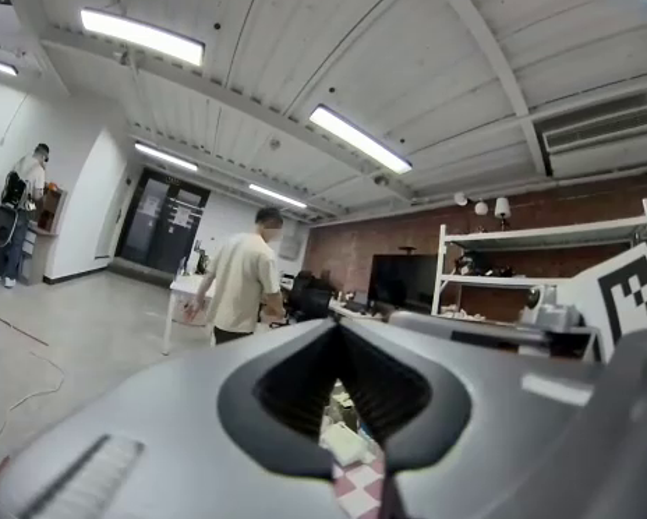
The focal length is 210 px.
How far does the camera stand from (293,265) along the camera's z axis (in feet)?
19.26

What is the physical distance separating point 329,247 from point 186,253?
3.53 metres

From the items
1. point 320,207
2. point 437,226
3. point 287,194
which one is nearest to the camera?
point 437,226

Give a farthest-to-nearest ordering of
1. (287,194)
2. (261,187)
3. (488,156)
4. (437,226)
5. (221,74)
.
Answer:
(287,194)
(261,187)
(437,226)
(488,156)
(221,74)

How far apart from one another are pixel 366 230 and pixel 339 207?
110.3 cm

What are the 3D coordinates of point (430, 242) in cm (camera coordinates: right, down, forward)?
(162.2, -22.8, 297.1)

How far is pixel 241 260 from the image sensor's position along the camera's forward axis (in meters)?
1.28

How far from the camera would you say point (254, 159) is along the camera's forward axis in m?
3.36

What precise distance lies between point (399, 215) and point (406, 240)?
538mm

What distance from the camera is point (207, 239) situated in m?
4.71

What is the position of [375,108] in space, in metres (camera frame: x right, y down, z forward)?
(0.511, -1.462, 1.669)

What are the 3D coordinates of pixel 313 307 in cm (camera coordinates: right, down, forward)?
(-16.6, 76.8, 335.9)

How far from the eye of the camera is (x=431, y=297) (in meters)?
2.37

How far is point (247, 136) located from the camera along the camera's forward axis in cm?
263.0

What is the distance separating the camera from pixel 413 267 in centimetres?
264.5

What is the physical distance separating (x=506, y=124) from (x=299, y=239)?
5326mm

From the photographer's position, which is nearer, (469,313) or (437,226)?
(469,313)

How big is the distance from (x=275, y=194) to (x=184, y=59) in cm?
302.5

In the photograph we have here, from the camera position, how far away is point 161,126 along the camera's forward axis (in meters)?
2.57

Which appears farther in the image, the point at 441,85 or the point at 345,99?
the point at 345,99

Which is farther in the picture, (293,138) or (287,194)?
(287,194)

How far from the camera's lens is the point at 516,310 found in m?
1.79

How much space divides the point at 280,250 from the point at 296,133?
3.88 m
